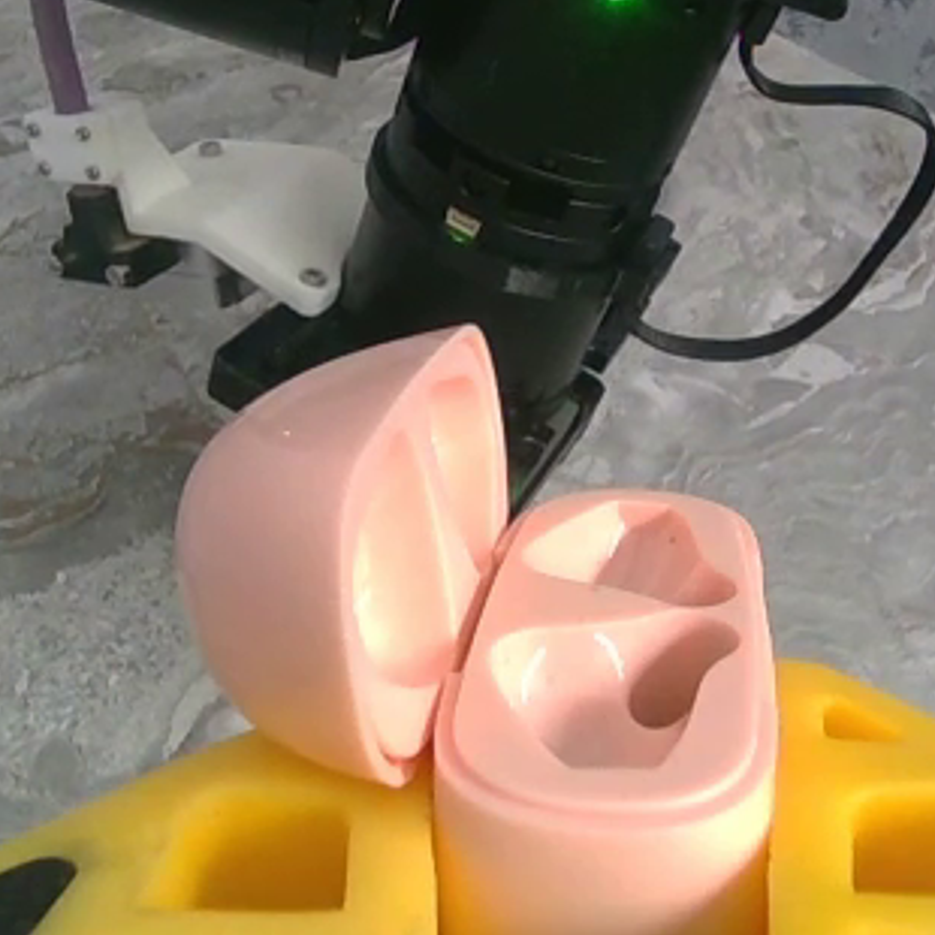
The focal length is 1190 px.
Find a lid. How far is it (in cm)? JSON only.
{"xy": [345, 514], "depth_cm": 6.4}
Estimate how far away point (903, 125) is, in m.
0.595
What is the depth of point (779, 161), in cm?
54.0
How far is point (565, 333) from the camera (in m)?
0.244
